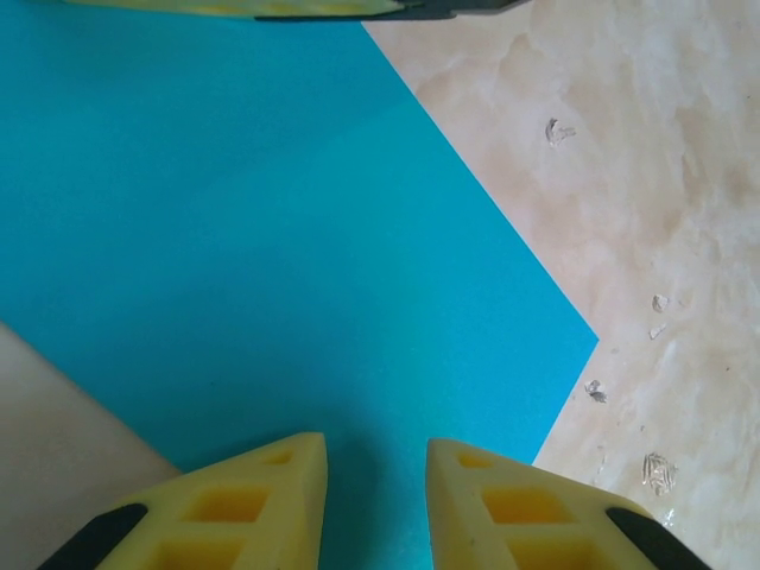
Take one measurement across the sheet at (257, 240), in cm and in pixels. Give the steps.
Actual size ≈ 9.5 cm
Opposite edges: (113, 412), (397, 75)
Size in pixels = √((397 − 113)² + (412 − 75)²) = 441 px
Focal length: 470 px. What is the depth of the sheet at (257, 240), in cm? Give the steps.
Depth = focal length × actual size / size in pixels = 470 × 9.5 / 441 = 10.1 cm
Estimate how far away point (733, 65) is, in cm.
20.6
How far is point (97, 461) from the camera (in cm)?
7.7
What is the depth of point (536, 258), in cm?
13.3
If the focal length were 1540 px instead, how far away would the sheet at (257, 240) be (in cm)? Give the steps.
Depth = focal length × actual size / size in pixels = 1540 × 9.5 / 441 = 33.2 cm
